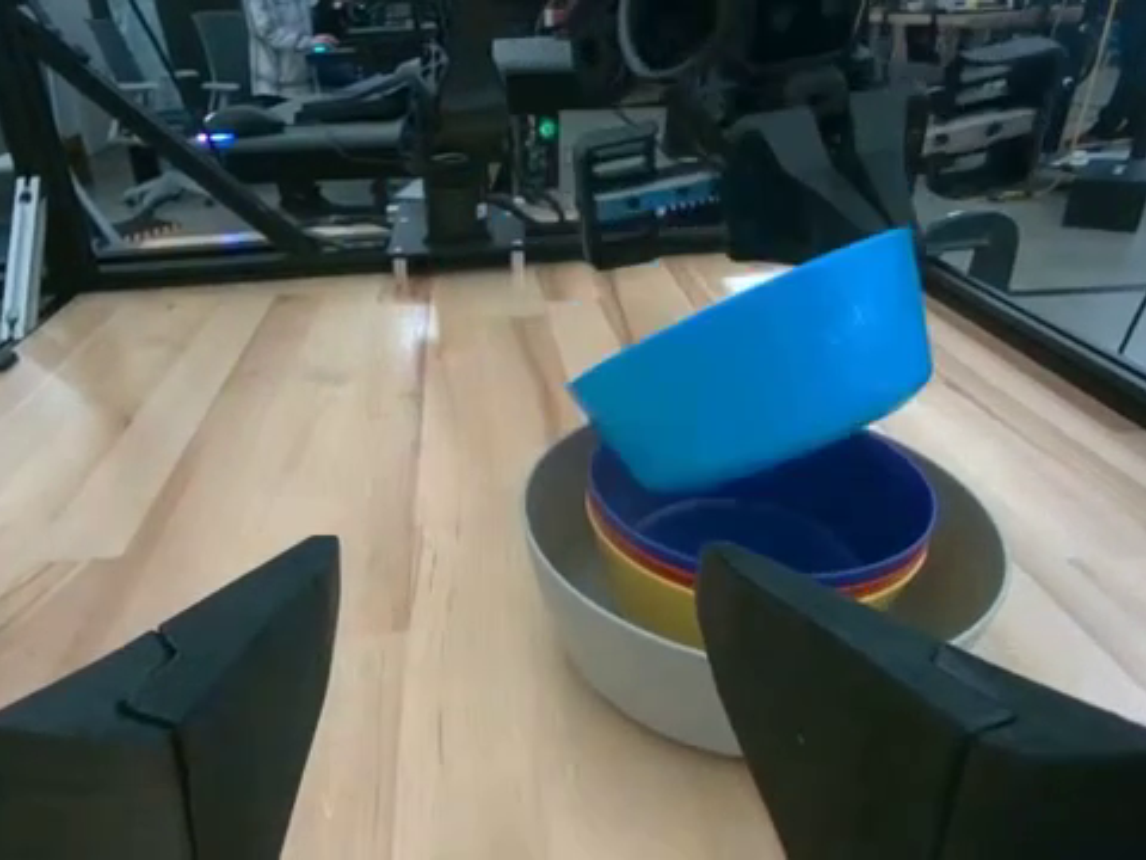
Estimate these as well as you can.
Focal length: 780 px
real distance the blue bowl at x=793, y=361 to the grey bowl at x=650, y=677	10.8 cm
